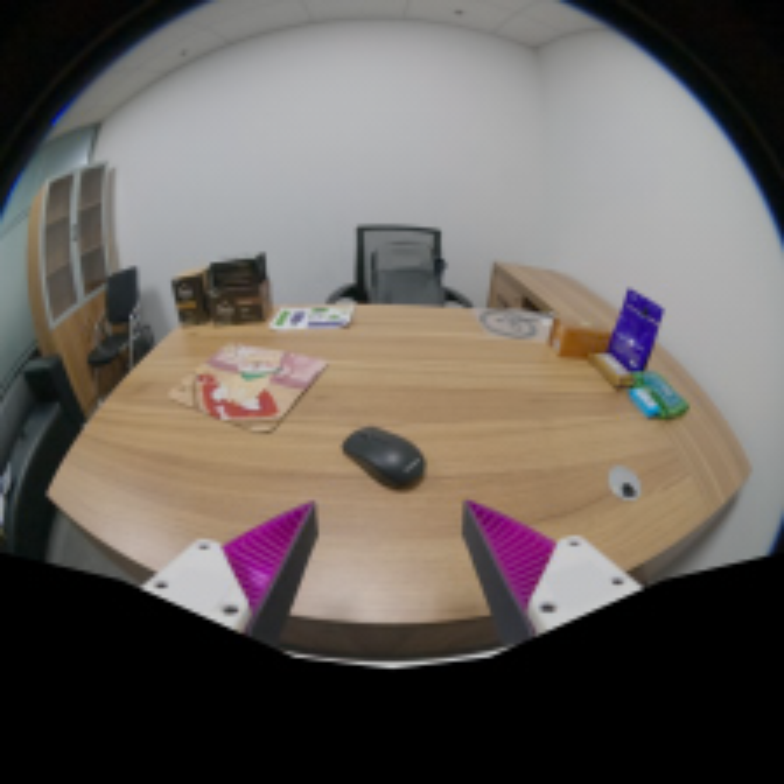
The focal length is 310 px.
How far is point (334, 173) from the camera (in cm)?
145.3
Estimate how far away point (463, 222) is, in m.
1.638
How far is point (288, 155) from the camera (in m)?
1.354
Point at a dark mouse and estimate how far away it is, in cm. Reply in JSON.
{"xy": [393, 460], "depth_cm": 34.2}
